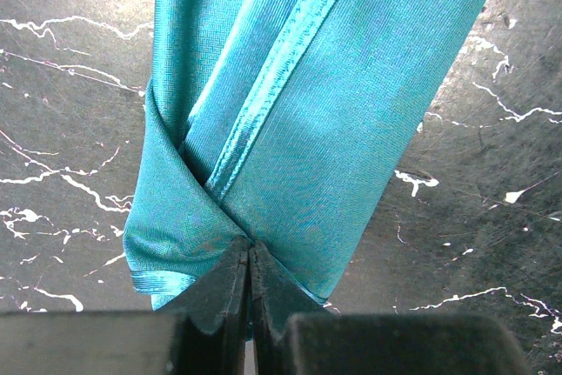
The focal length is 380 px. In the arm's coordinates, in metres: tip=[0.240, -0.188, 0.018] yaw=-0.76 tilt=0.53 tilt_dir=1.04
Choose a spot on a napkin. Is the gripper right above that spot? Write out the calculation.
Napkin: at (301, 118)
Going straight down, the gripper lands at: (250, 237)
Error right in the picture ≈ 0.018 m
Error up in the picture ≈ 0.051 m
Picture right, in the arm's axes = (cos(yaw), sin(yaw)) = (cos(-0.76), sin(-0.76)) = (0.725, -0.689)
Picture up, in the arm's axes = (-sin(yaw), cos(yaw)) = (0.689, 0.725)
Move = error right * picture right + error up * picture up = 0.018 * (0.725, -0.689) + 0.051 * (0.689, 0.725) = (0.048, 0.025) m
Goal = tip + move = (0.240, -0.188) + (0.048, 0.025) = (0.288, -0.163) m
Distance to move = sqrt(0.048^2 + 0.025^2) = 0.054 m
Lined up (within 0.02 m)? 0.054 >= 0.02, so no
